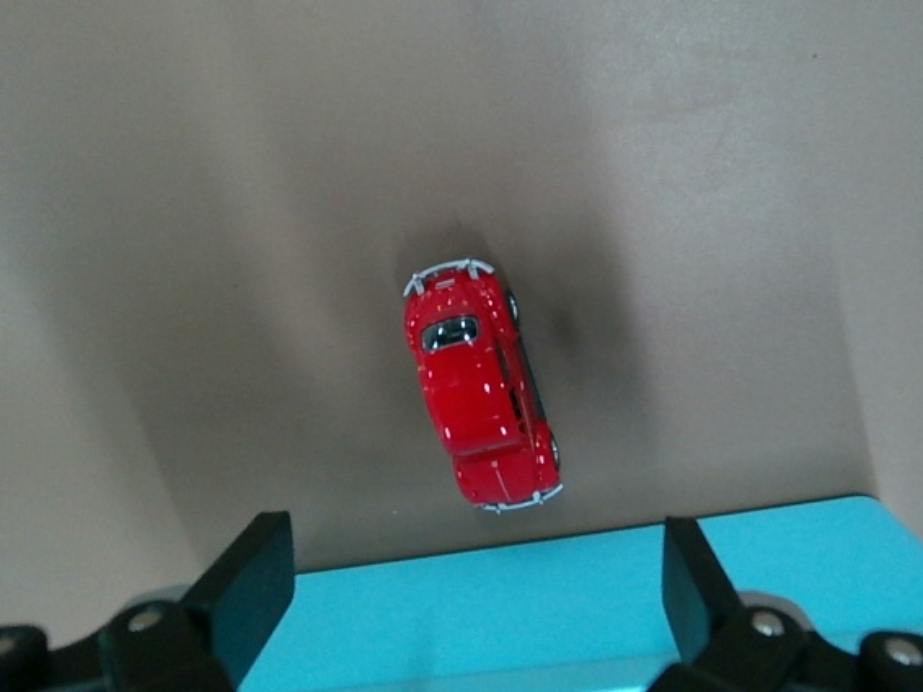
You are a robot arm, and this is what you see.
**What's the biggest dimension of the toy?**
~11.1 centimetres

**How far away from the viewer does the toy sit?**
~25.2 centimetres

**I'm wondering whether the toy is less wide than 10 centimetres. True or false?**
true

